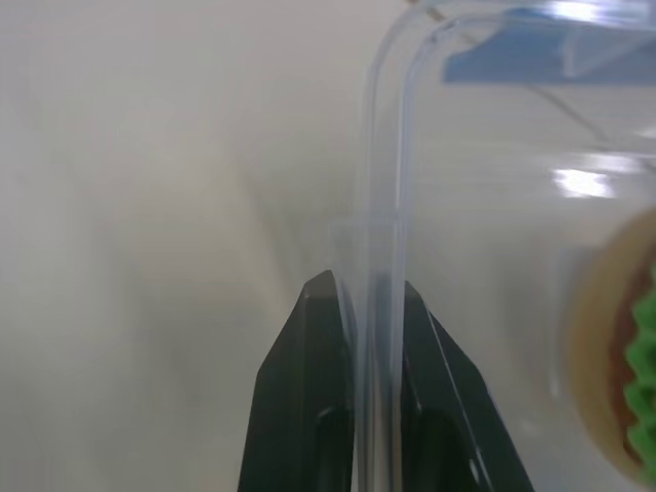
(1) Which object, point (149, 263) or point (396, 456), has more distance to the camera?
Solution: point (149, 263)
(2) From where the camera sits, does point (428, 414) lie nearer than point (280, 240)?
Solution: yes
(3) Tell me how far into the scene point (296, 246) sits, measured from the camera.
Solution: 14.6 cm
(4) Between point (111, 241) and point (149, 263), how far is it?
Solution: 1.5 cm
